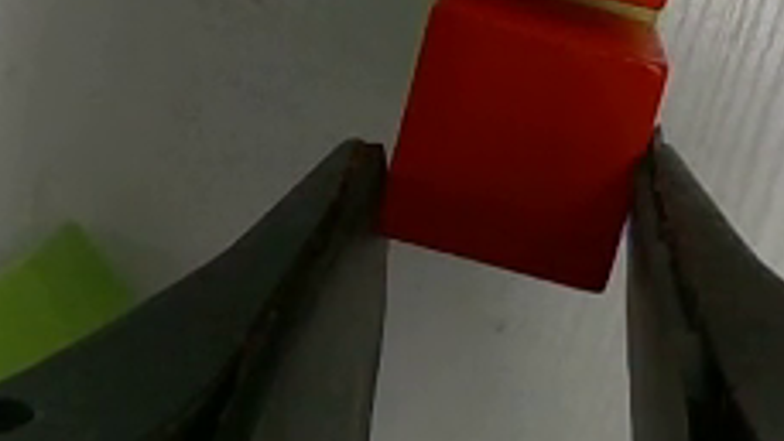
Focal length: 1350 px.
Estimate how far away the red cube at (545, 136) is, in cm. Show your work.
Real size ≈ 2.3 cm
Edge pixels: (409, 100), (634, 161)
Size in the image = √((634 − 409)² + (161 − 100)²) = 233 px
Depth = focal length × real size ÷ size in the image = 1350 × 2.3 ÷ 233 = 13.3 cm
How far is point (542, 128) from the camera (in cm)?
13.5
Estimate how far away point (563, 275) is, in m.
0.139
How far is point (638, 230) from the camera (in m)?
0.123
